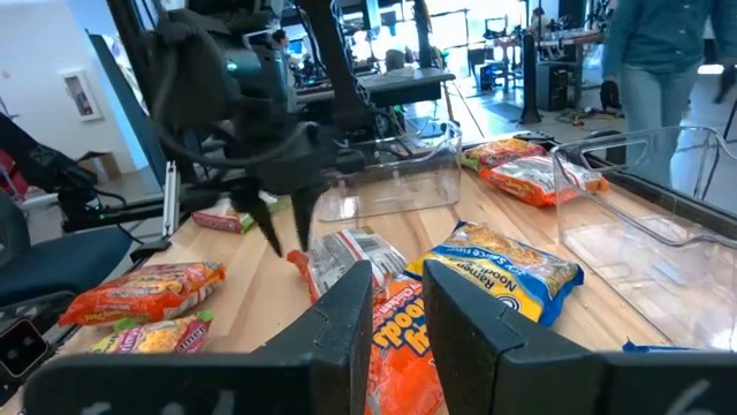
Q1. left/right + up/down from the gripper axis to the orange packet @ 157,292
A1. left by 9.1 inches; down by 6.4 inches

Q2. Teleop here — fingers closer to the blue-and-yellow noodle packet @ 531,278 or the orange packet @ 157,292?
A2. blue-and-yellow noodle packet

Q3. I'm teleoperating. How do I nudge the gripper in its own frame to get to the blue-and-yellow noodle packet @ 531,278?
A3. right by 5.4 inches; down by 4.7 inches; forward by 7.7 inches

